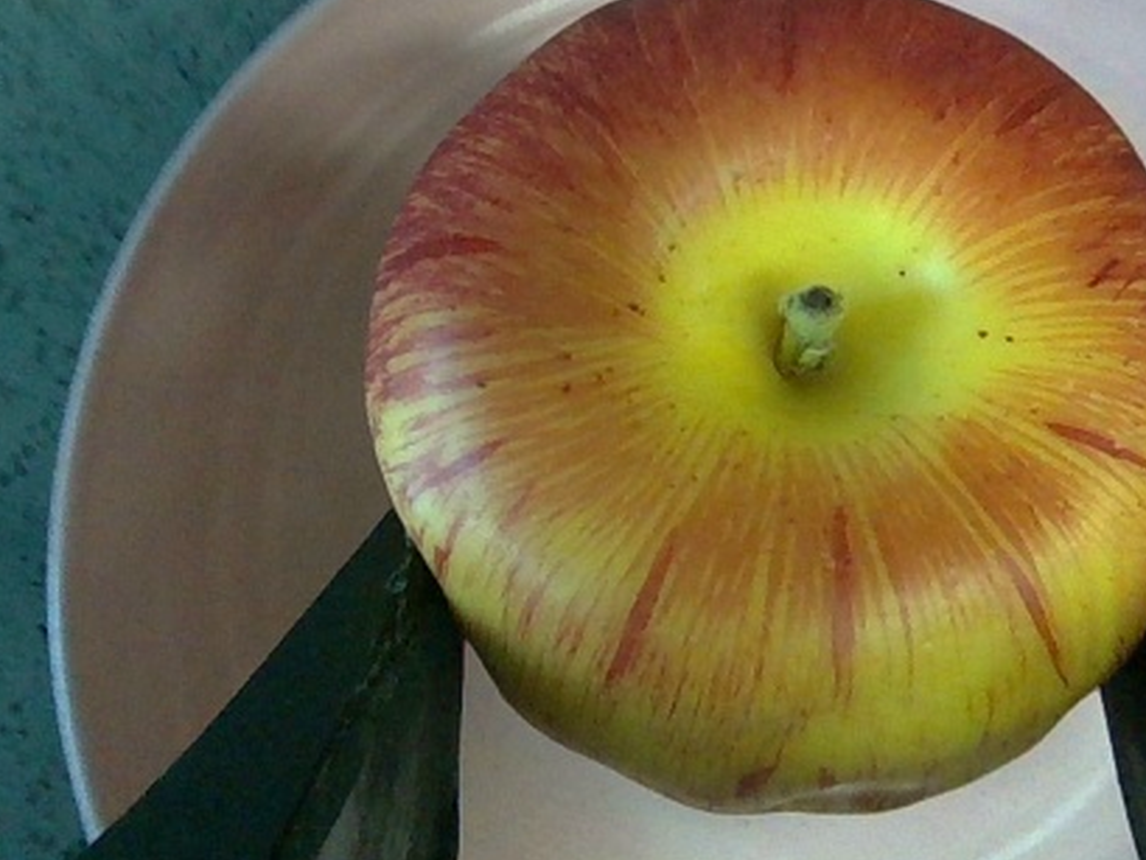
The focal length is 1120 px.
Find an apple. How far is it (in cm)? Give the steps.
Pixel: (785, 345)
Edge pixels: (591, 16), (1004, 757)
Size in pixels = sqrt((1004 - 591)^2 + (757 - 16)^2) = 848 px
Real size ≈ 6.3 cm
Depth = focal length * real size / size in pixels = 1120 * 6.3 / 848 = 8.3 cm
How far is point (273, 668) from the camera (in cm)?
7.1
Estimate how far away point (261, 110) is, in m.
0.168
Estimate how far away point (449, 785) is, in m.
0.087
